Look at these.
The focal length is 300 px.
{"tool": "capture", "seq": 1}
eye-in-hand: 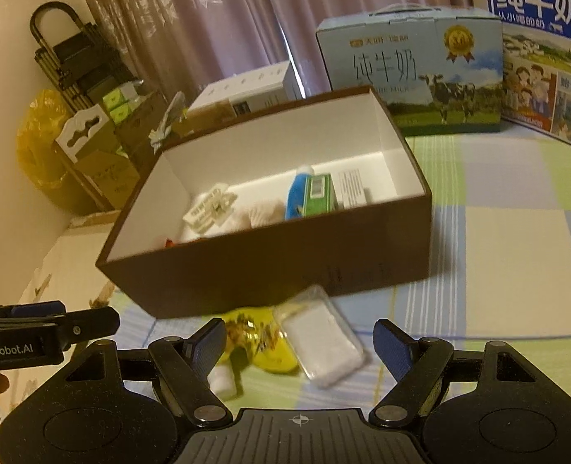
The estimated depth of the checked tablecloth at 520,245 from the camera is 10.8in.
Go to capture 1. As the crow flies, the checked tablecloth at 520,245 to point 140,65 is 77.0in.
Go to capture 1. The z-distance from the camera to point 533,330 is 8.3in.
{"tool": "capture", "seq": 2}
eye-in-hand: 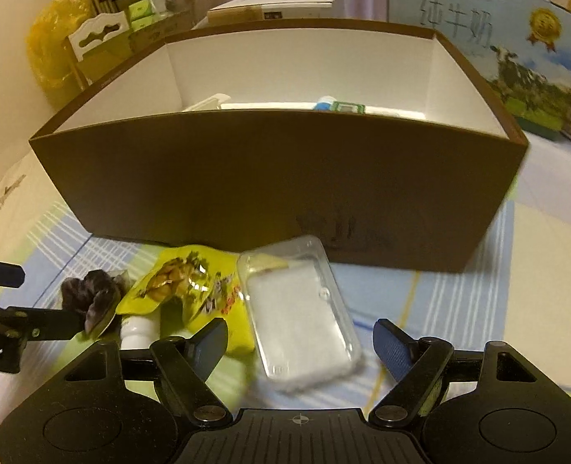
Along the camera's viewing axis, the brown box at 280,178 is 6.6in out.
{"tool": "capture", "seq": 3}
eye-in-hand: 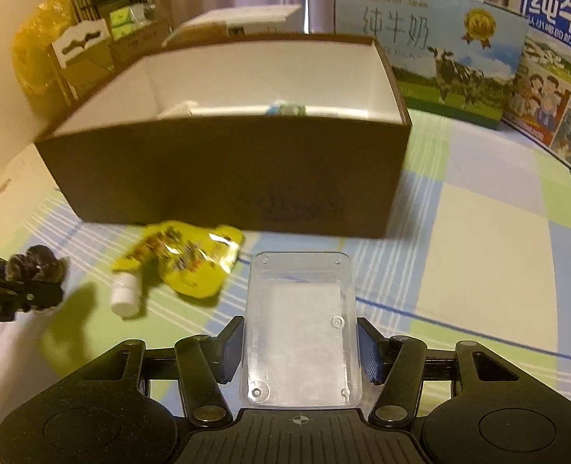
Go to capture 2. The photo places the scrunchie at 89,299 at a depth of 7.3in.
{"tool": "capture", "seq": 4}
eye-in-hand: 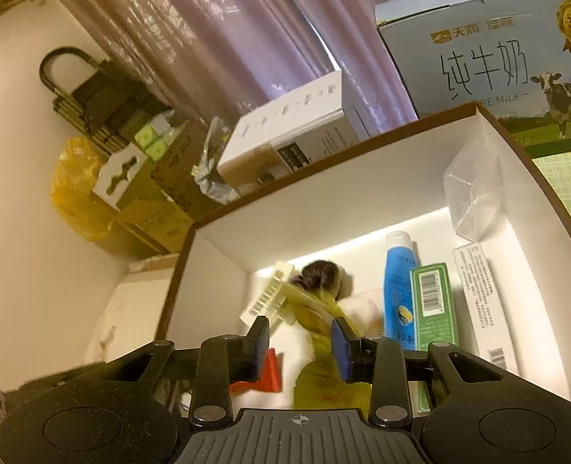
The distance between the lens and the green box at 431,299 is 8.1in.
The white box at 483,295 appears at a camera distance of 7.7in.
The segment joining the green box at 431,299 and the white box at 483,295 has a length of 1.7in.
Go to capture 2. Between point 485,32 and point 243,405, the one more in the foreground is point 243,405.
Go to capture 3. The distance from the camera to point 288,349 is 4.7in.
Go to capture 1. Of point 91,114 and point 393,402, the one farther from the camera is point 91,114.
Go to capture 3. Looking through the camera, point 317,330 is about 4.9in away.
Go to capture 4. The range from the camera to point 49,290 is 45.5in.
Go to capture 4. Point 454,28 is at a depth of 7.8in.
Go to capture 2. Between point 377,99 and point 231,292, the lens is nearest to point 231,292.
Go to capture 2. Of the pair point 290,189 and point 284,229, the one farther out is point 284,229.
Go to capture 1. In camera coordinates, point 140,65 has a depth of 59.4in.
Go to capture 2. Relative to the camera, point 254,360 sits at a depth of 7.1in.
